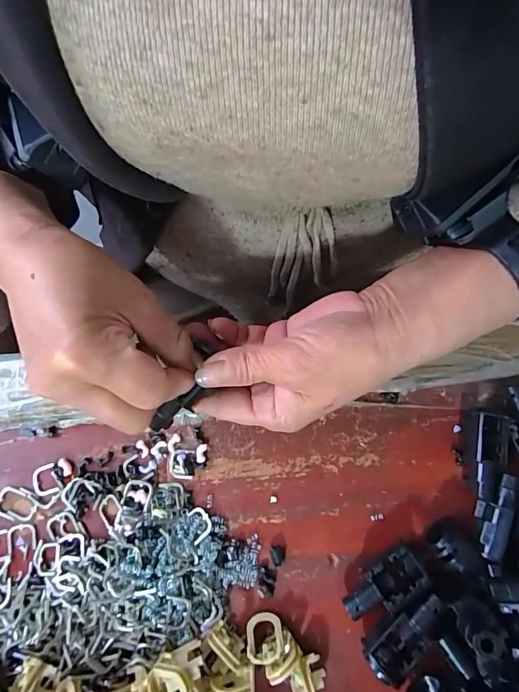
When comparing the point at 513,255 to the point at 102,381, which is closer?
the point at 102,381

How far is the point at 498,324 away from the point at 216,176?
0.159 metres

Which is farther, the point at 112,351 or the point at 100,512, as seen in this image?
the point at 100,512

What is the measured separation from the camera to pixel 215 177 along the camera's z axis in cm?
17.2

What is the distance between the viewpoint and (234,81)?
0.415 feet

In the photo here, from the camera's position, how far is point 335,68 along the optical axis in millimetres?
119

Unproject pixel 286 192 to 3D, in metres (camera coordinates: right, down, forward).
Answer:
(0.013, -0.073, 0.178)

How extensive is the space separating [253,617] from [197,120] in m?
0.266

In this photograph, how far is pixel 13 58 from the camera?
13.5cm

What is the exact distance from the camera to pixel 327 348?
0.568 feet

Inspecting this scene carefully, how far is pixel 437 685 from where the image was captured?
0.209 metres

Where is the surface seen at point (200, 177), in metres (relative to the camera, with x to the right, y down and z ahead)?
(-0.028, -0.078, 0.174)

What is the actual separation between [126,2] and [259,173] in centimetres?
7.0

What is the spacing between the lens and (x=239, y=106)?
132 mm

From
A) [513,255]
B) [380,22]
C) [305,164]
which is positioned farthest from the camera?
[513,255]

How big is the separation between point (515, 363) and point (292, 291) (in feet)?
0.526

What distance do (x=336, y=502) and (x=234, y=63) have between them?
0.238 metres

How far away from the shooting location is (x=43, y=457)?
0.833 ft

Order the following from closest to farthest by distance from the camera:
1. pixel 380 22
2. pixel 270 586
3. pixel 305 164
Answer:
pixel 380 22
pixel 305 164
pixel 270 586

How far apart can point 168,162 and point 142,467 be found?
0.187m

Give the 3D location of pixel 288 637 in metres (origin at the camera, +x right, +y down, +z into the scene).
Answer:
(0.017, 0.175, 0.224)

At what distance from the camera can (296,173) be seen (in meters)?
0.159

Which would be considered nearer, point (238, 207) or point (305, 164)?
point (305, 164)
